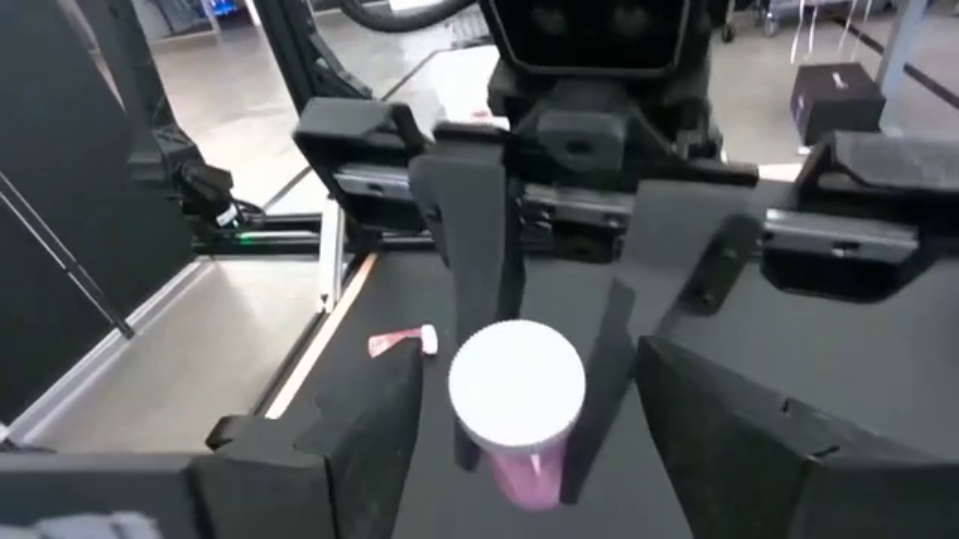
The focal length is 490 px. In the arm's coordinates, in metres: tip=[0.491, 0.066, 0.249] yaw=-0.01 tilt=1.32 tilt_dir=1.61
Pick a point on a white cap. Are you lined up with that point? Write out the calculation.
White cap: pixel (517, 376)
Going straight down, the gripper lands at: (528, 354)
Error right in the image ≈ -0.002 m
Error up in the image ≈ -0.011 m
Image right, in the arm's axes = (cos(yaw), sin(yaw)) = (cos(-0.01), sin(-0.01)) = (1.000, -0.010)
Image up, in the arm's axes = (-sin(yaw), cos(yaw)) = (0.010, 1.000)
Move = error right * image right + error up * image up = -0.002 * (1.000, -0.010) + (-0.011) * (0.010, 1.000) = (-0.002, -0.011) m
Target = tip + move = (0.491, 0.066) + (-0.002, -0.011) = (0.489, 0.055) m
Distance to move = sqrt((-0.002)^2 + (-0.011)^2) = 0.011 m
Lined up (within 0.02 m)? 0.011 < 0.02, so yes
